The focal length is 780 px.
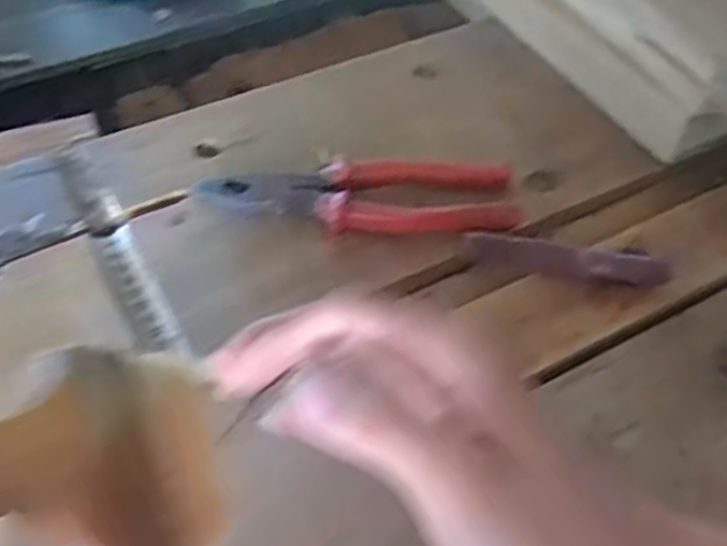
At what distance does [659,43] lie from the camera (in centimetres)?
42.3

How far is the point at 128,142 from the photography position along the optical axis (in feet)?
1.631

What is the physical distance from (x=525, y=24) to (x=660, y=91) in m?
0.139

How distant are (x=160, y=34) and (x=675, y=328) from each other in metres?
0.536

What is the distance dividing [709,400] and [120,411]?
11.15 inches

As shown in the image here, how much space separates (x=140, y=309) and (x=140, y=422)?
7.01 inches

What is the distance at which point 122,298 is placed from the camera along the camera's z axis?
0.419 m

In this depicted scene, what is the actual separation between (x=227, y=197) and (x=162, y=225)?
41mm

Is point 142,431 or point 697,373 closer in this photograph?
point 142,431

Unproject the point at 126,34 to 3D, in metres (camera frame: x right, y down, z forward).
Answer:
(-0.221, -0.221, 0.725)

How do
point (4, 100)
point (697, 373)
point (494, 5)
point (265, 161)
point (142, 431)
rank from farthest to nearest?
point (4, 100) > point (494, 5) > point (265, 161) > point (697, 373) > point (142, 431)

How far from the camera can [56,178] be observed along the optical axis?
1.540 ft

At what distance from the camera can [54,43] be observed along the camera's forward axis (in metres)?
0.712

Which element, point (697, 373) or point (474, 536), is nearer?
point (474, 536)

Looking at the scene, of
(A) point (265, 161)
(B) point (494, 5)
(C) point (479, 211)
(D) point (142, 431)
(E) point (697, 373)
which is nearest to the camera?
(D) point (142, 431)

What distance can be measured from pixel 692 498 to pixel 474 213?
0.182m

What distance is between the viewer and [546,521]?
0.218 meters

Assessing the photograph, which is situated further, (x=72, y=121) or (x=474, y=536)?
(x=72, y=121)

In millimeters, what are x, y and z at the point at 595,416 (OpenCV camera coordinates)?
(111, 68, 372)

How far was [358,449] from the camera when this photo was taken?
8.59 inches

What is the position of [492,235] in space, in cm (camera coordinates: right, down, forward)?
(7.0, -2.0, 42.4)

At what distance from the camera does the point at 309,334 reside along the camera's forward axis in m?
0.246

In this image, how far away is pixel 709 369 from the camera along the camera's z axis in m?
0.396
